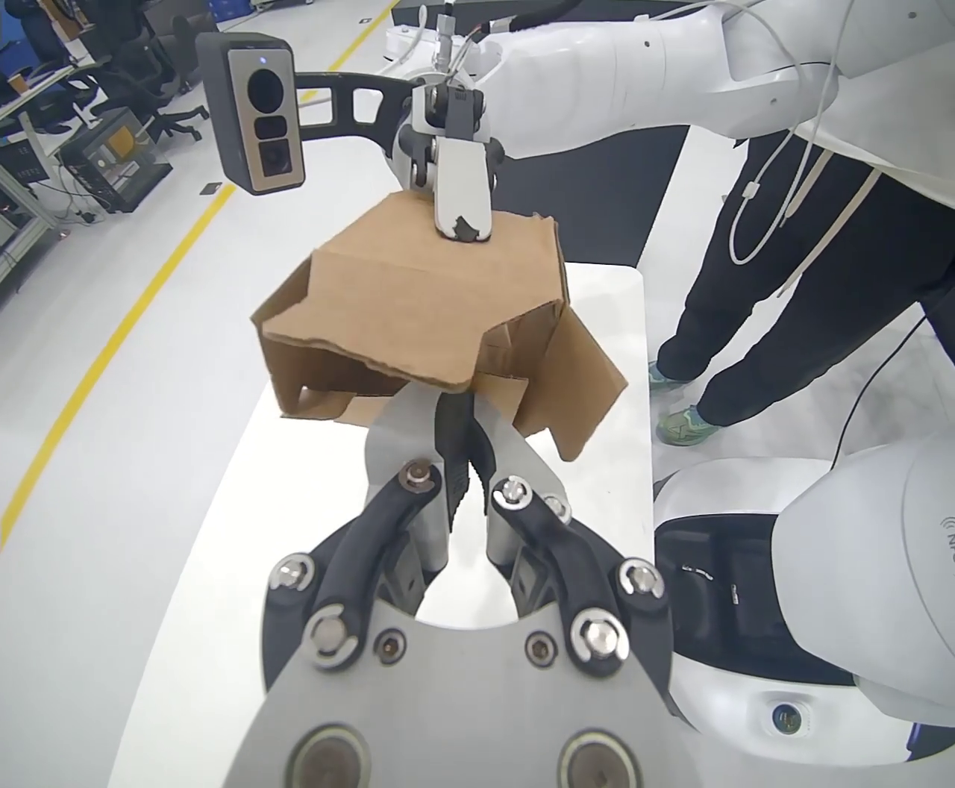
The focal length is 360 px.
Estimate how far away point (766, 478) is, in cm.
75.2
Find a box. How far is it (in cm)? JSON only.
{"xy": [392, 304], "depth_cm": 10.4}
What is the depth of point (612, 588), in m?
0.073
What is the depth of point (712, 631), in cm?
72.0
